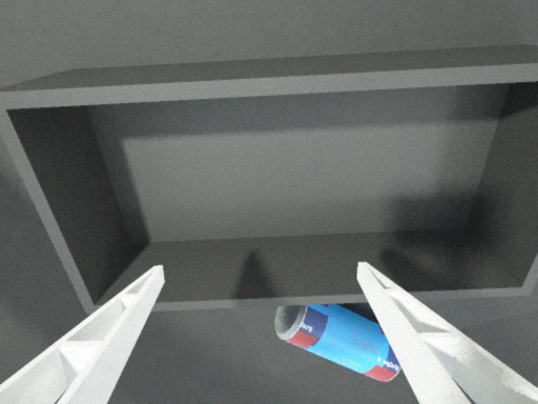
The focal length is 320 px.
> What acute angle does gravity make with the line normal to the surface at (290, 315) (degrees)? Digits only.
90
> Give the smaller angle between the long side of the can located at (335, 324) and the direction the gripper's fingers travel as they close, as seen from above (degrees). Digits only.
33
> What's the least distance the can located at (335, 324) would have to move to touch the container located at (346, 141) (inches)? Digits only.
2.0
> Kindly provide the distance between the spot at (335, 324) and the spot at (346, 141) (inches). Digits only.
6.8
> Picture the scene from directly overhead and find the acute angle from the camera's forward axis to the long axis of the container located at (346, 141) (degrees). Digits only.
88
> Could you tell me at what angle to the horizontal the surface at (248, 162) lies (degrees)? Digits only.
0
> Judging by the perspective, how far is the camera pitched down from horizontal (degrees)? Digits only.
60
